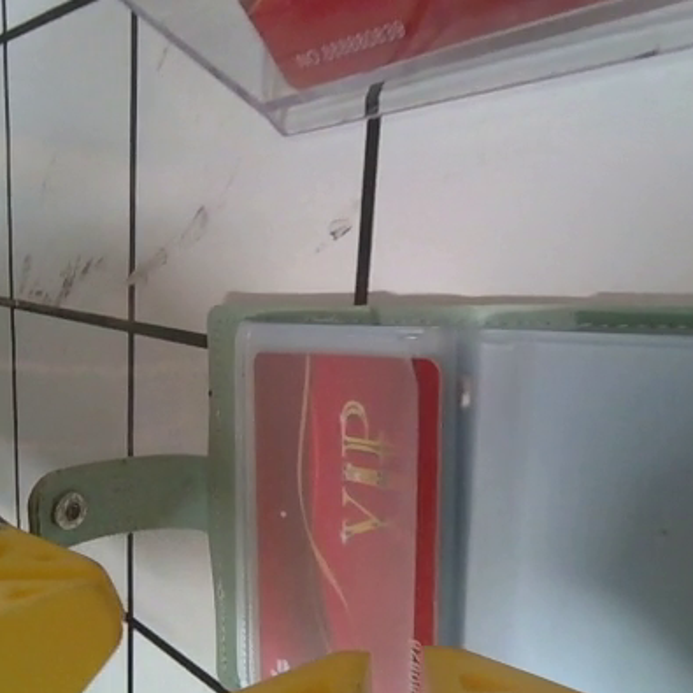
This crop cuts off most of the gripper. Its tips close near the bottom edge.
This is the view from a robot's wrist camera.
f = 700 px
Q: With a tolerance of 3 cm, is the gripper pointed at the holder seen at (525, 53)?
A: no
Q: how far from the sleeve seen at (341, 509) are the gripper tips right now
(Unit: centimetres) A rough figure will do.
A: 6 cm
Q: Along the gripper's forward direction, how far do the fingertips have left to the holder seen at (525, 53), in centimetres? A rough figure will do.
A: 6 cm
